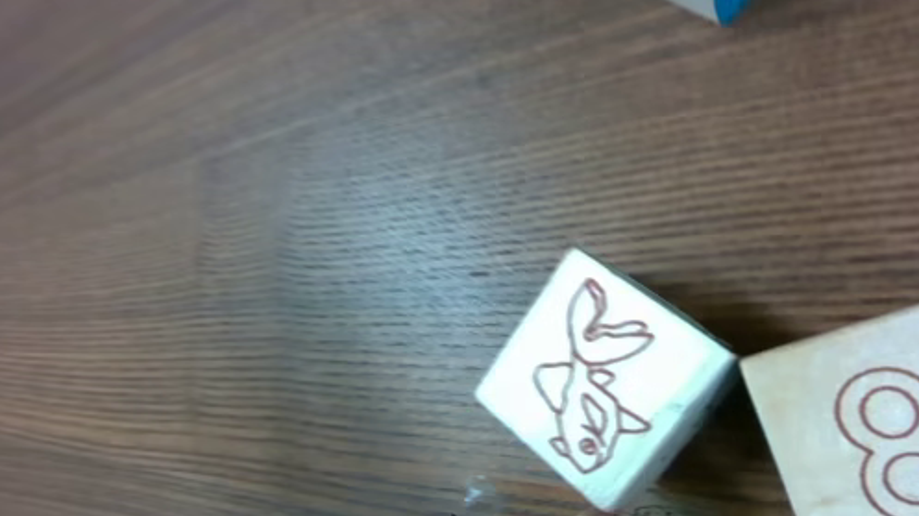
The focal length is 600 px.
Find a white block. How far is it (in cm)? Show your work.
Location: (603, 385)
Opposite edges: (544, 457), (661, 302)
Span in the image = sqrt((661 - 544)^2 + (457 - 302)^2) = 194 px
Actual span: about 3.0 cm
Distance = focal length * actual span / span in the image = 600 * 3.0 / 194 = 9.3 cm
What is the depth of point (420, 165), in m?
0.147
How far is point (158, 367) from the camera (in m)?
0.197
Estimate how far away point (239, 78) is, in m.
0.185
